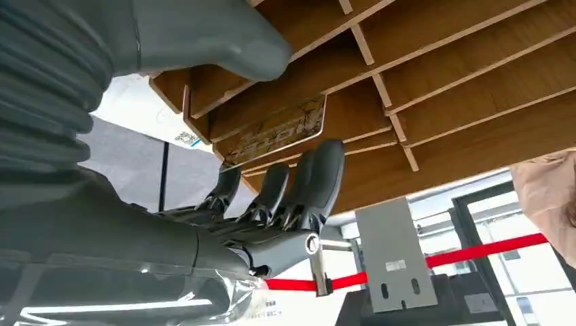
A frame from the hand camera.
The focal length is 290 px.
* **estimated depth of the spot at column 333, row 81:** 14.5 centimetres
* **sensor-to-spot at column 225, row 146 distance:** 17.7 centimetres
* **d(the spot at column 267, row 144, the spot at column 349, row 265):** 388.8 centimetres
